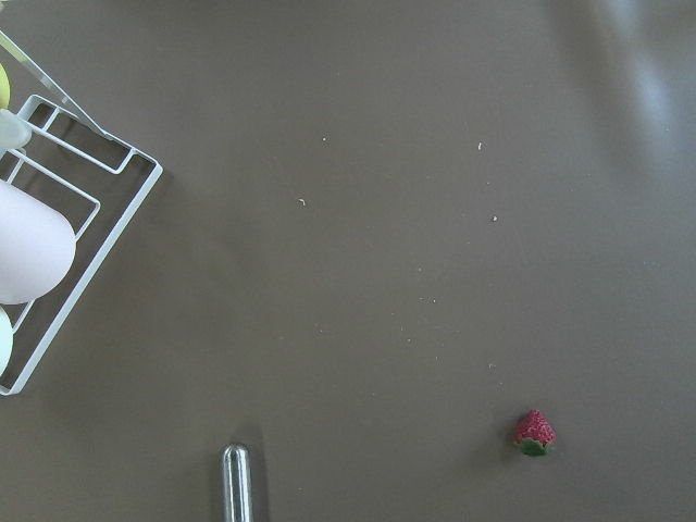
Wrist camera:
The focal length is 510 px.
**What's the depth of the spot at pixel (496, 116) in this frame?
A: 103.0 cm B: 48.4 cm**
B: 48.4 cm

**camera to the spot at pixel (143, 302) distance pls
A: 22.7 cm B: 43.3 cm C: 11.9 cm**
B: 43.3 cm

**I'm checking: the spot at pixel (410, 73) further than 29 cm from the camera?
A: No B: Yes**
B: Yes

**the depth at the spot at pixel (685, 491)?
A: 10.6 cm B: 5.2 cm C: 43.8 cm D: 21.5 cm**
C: 43.8 cm

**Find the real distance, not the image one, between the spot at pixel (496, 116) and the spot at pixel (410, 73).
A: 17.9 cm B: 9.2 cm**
B: 9.2 cm

